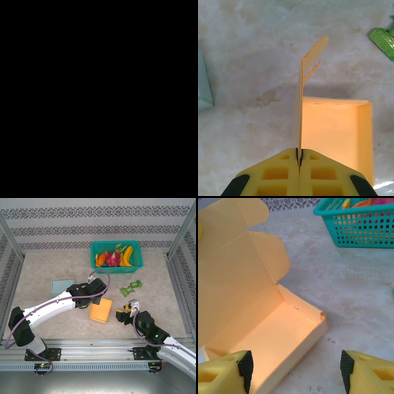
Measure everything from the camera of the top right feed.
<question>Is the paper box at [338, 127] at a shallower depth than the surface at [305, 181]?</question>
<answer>Nope.</answer>
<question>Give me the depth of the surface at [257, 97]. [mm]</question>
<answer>293 millimetres.</answer>
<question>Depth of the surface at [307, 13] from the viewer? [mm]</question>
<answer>321 millimetres.</answer>
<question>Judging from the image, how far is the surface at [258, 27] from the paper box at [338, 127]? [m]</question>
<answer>0.244 metres.</answer>
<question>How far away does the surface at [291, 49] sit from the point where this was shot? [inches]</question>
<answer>12.1 inches.</answer>
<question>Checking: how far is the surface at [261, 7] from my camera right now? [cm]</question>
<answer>32.8 centimetres.</answer>
